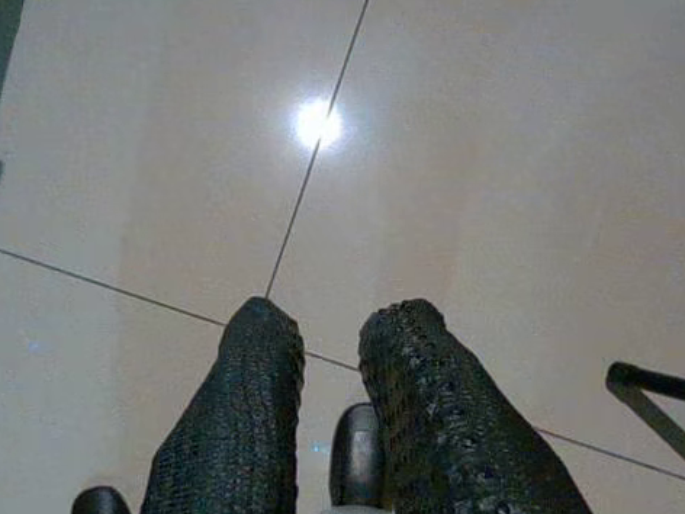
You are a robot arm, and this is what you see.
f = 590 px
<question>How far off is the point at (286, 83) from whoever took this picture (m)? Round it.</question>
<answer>0.73 meters</answer>
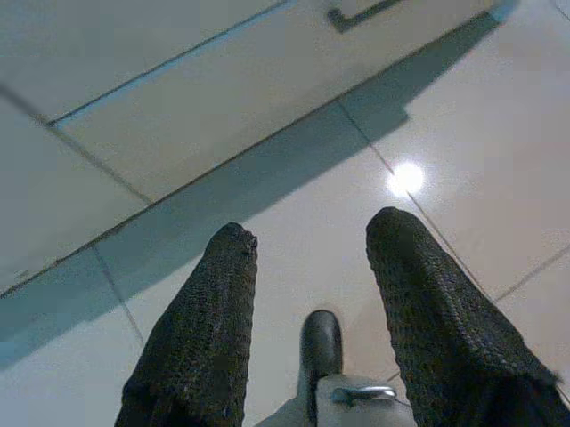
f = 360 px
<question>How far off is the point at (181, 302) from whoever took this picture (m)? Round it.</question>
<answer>0.07 meters</answer>
